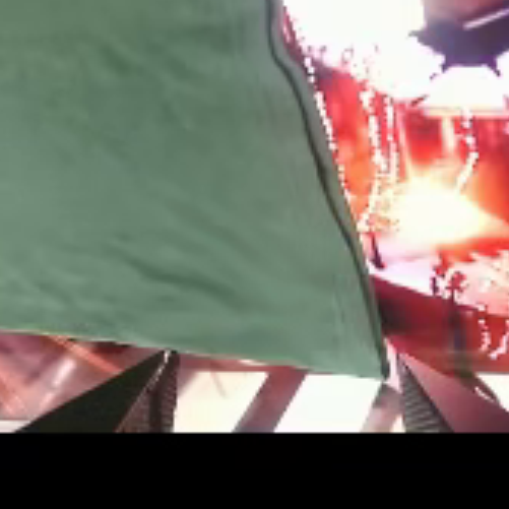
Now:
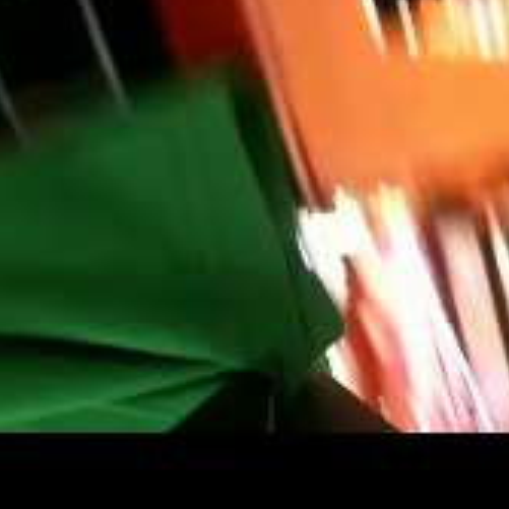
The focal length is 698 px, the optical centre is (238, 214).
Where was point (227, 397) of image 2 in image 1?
on the gripper
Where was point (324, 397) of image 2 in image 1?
on the gripper
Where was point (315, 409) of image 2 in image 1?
on the gripper
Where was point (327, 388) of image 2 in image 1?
on the gripper
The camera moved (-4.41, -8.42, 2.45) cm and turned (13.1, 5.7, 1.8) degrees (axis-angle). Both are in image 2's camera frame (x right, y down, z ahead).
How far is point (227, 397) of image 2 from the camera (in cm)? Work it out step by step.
Match in image 1: it moves with the camera, so can't triangulate
Depth ≈ 15.4 cm
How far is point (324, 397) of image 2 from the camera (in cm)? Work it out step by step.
Match in image 1: it moves with the camera, so can't triangulate
Depth ≈ 15.5 cm
